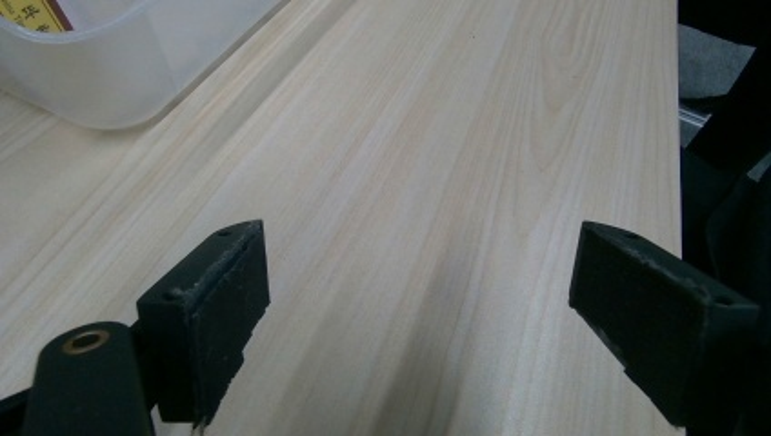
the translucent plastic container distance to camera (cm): 13.1
